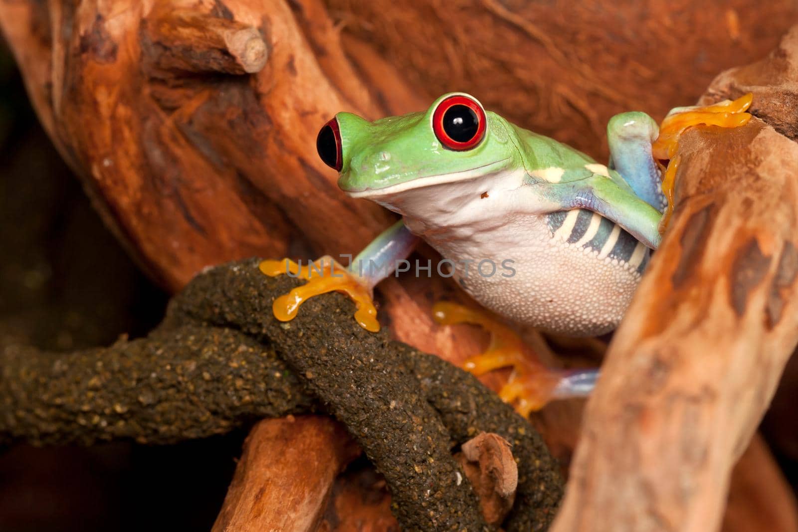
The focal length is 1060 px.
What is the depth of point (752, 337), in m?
0.10
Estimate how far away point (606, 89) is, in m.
0.19
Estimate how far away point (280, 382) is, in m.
0.14
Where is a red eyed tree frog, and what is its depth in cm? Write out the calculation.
Pixel: (508, 220)
Edges: (265, 264), (656, 228)
Span in the image = sqrt((656 - 265)**2 + (264 - 228)**2) = 393 px
Real span ~ 5.2 cm
Depth = focal length * real span / span in the image = 1060 * 5.2 / 393 = 14.0 cm
